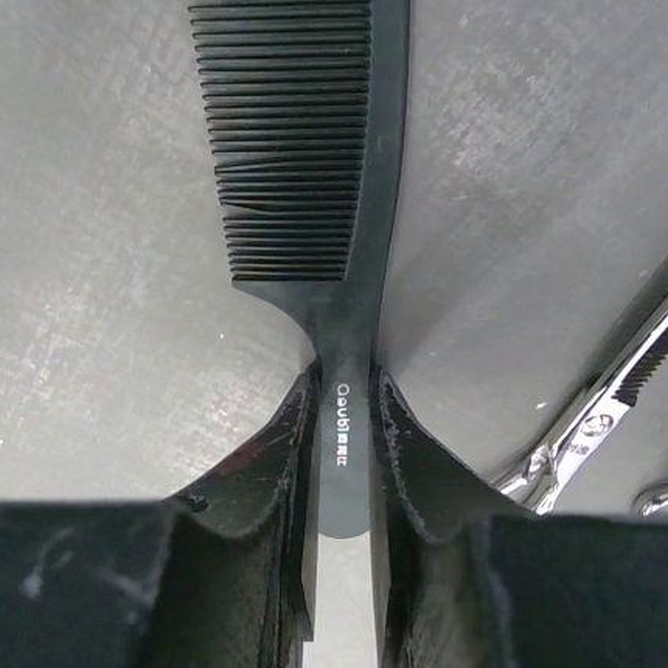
Q: lateral offset of the slim black handled comb from the end effector's fingertips.
0.3 inches left.
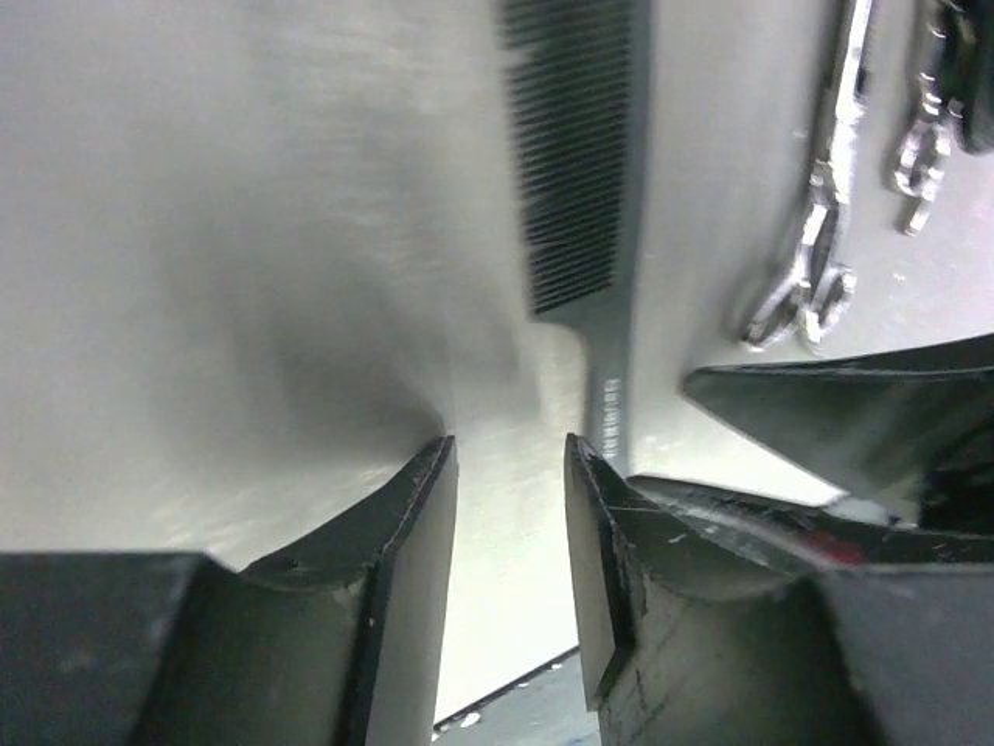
Q: lateral offset of the black comb located at (578, 81) from the end effector's fingertips.
0.5 inches right.
